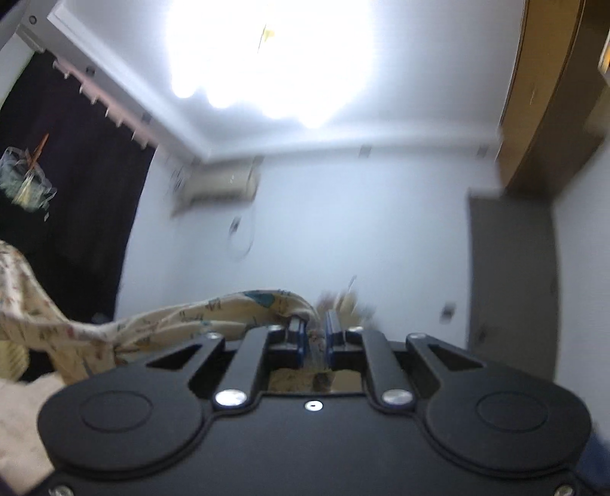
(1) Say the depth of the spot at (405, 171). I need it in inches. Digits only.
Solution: 94.7
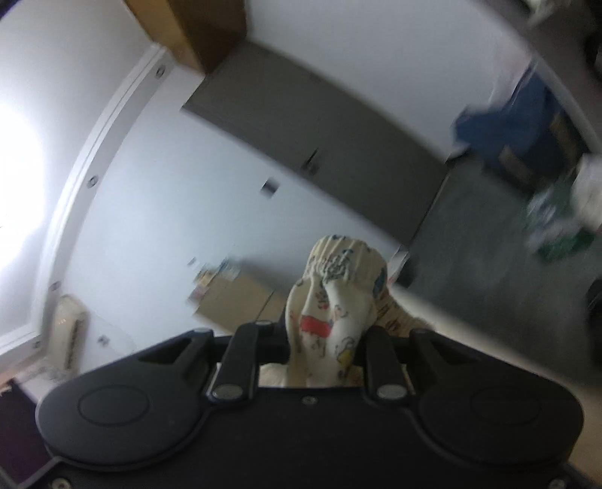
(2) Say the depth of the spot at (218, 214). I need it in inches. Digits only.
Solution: 80.9
